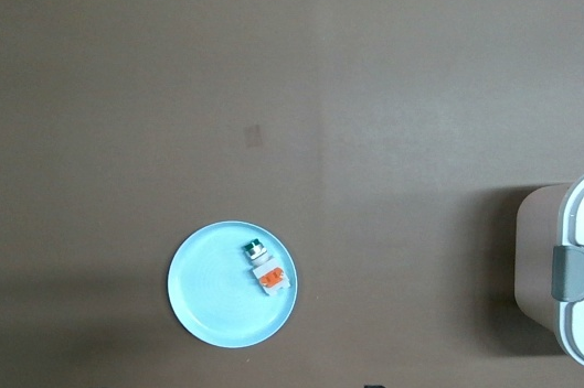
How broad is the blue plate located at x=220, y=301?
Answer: 18.4 cm or so.
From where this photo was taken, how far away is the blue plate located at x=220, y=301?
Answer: Depth: 62.5 cm.
